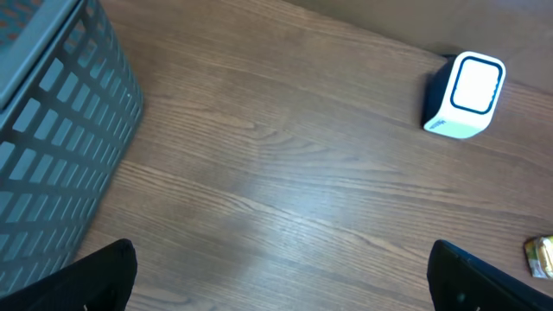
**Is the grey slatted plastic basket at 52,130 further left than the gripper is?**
yes

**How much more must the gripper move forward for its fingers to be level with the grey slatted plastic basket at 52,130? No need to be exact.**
16 cm

